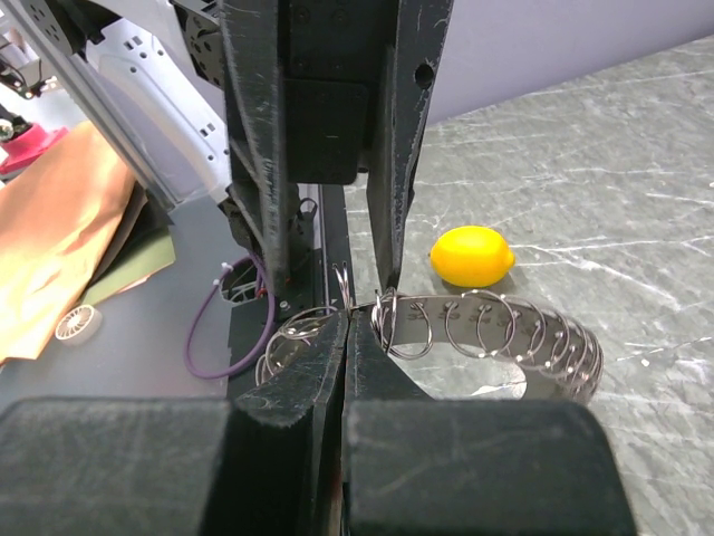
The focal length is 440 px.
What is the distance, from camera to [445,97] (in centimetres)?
76.6

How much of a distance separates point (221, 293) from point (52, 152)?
1.887 feet

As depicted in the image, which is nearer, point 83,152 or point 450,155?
point 450,155

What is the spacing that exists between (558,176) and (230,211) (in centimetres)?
42.0

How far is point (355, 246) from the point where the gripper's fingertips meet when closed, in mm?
454

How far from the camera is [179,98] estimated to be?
45.4 centimetres

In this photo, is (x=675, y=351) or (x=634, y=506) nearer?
(x=634, y=506)

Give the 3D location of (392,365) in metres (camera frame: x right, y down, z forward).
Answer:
(0.006, 0.022, 0.095)

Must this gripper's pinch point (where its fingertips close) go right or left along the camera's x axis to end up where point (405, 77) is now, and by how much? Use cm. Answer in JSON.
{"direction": "right", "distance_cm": 2.0}

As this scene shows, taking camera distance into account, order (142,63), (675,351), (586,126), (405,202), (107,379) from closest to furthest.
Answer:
1. (405,202)
2. (675,351)
3. (142,63)
4. (107,379)
5. (586,126)

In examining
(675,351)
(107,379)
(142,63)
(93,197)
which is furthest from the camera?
(93,197)

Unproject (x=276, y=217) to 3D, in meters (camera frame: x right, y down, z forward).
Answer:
(-0.031, -0.017, 0.152)

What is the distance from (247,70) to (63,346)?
0.65 metres

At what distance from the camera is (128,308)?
0.65m

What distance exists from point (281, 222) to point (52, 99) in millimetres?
1369

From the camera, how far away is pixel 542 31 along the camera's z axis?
2.325 ft

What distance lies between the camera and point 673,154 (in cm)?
54.5

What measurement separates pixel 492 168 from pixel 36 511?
0.66 metres

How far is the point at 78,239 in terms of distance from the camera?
2.448ft

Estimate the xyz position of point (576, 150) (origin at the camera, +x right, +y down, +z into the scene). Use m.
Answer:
(0.293, -0.161, 0.605)

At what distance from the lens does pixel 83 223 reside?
768 millimetres

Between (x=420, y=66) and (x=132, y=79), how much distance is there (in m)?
0.39

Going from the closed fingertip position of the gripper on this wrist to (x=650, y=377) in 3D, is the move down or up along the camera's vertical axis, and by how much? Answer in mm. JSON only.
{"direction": "down", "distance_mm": 78}

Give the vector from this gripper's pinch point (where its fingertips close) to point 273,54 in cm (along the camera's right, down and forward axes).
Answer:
(-2.7, -9.3, 0.4)

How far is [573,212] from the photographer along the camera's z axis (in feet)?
1.73

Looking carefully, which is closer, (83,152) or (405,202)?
(405,202)

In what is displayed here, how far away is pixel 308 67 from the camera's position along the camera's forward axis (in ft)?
0.58
